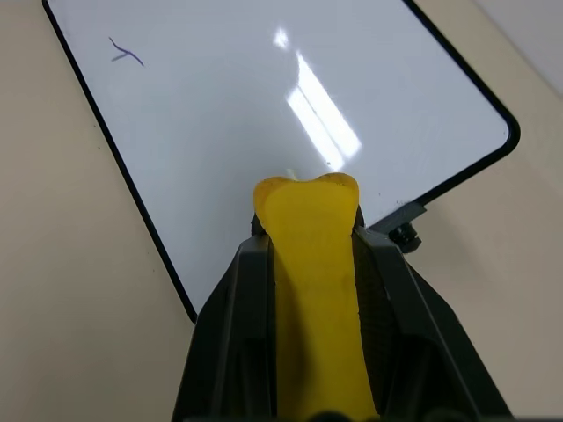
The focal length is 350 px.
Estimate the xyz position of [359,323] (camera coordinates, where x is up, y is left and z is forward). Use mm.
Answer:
(-27, -20, 82)

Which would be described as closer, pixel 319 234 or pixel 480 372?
pixel 480 372

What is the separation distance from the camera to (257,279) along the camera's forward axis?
72 mm

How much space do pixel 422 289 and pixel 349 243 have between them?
0.026 metres

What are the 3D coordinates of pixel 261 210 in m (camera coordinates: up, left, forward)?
(0.000, 0.004, 0.099)

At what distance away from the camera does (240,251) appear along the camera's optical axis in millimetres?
85

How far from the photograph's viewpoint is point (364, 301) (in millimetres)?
79

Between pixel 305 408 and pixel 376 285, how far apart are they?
0.106ft

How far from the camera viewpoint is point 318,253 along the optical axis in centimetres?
9.0

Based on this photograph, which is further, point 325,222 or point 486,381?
point 325,222

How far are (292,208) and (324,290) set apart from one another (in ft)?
0.079

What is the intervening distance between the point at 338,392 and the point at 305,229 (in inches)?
1.55

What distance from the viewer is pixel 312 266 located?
0.291ft

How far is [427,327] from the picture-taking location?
6.2 cm

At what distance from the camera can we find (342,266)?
0.291 feet

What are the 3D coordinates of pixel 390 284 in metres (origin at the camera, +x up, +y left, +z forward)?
(-0.014, -0.022, 0.068)

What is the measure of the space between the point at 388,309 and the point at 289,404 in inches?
1.31

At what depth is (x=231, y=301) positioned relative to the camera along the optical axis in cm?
6.8

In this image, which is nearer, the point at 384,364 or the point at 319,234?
the point at 384,364

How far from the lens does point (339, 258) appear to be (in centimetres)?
9.0
